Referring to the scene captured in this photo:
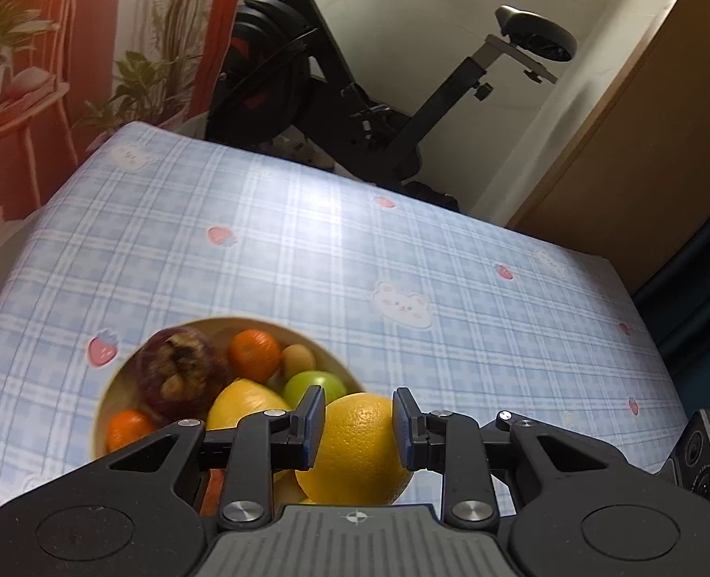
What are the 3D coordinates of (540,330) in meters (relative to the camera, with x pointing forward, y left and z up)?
(0.406, -0.211, -0.046)

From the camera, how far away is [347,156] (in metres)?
1.133

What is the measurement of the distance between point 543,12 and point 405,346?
1.211 metres

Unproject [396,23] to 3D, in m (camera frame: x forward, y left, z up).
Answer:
(1.085, -0.132, 0.893)

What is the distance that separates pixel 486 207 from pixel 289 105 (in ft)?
2.353

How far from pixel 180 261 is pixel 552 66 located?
1.185m

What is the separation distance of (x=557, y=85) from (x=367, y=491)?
130.3 cm

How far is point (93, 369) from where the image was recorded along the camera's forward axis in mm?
217

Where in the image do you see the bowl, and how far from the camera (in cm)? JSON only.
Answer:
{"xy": [104, 409], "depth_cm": 18.6}

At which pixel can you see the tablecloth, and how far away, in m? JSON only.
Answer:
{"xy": [313, 243], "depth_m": 0.372}

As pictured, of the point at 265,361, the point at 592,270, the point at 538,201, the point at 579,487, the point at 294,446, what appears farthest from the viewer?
the point at 538,201

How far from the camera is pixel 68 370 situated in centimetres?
20.8

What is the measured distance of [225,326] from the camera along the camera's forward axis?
254 millimetres

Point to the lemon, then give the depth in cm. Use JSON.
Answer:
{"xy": [358, 452], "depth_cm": 11.7}

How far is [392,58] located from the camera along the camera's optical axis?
1171 mm

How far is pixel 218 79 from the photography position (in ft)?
3.504

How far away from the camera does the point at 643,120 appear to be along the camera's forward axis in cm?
50.3

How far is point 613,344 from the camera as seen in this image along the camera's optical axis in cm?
45.0

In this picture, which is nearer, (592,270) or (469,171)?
(592,270)

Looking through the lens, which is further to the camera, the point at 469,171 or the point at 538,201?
the point at 469,171
